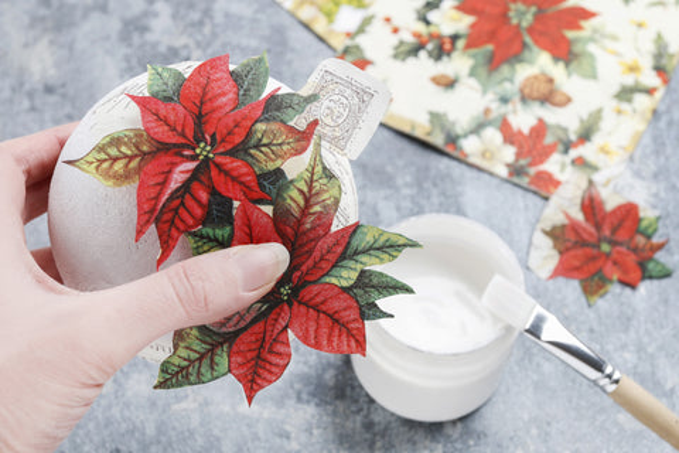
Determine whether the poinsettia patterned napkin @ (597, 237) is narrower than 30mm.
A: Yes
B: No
B
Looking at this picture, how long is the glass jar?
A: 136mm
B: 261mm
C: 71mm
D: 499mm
C
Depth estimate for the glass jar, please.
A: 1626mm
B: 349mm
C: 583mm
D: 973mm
B
